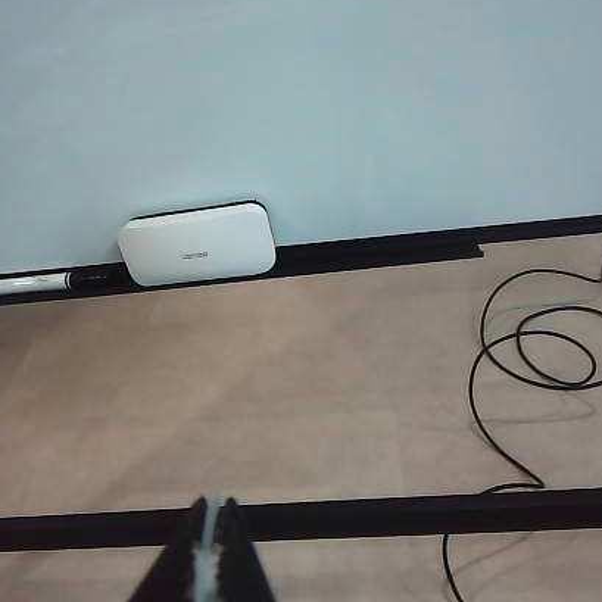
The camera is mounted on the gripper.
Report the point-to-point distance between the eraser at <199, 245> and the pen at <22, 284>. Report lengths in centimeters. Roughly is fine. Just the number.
18
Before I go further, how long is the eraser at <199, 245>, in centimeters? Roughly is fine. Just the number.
13
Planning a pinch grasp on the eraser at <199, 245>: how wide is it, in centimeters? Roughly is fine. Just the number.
6
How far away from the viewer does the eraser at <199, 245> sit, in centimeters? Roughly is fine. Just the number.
55
